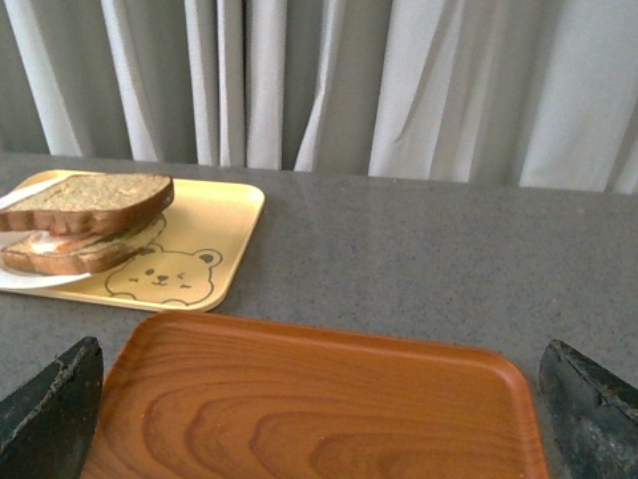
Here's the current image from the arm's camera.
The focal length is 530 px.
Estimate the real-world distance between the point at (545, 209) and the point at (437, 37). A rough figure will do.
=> approx. 24 centimeters
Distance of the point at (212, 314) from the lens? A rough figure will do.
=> approx. 45 centimeters
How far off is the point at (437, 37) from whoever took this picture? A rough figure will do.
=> approx. 56 centimeters
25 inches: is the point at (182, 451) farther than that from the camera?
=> no
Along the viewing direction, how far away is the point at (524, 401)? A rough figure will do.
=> approx. 39 centimeters
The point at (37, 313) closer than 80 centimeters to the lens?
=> yes
